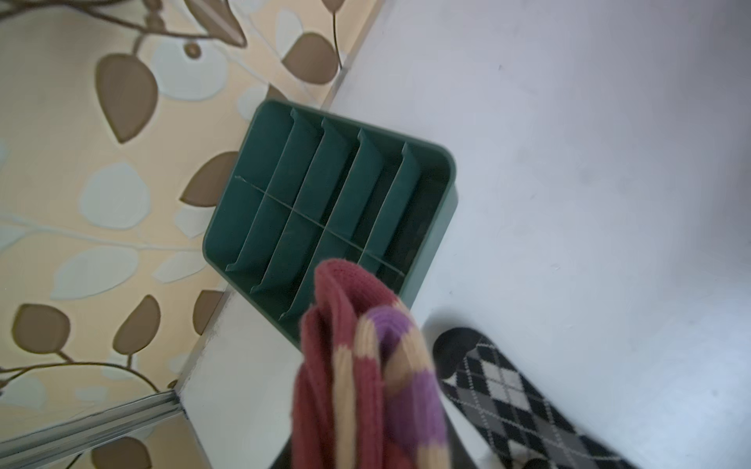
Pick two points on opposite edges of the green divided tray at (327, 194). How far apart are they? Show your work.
Actual span ≈ 23.4 cm
Edges: (284, 333), (369, 125)
Apparent span = sqrt((369 - 284)^2 + (333 - 125)^2) = 225 px
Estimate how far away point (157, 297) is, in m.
0.408
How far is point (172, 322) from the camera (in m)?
0.448
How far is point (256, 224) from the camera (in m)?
0.364
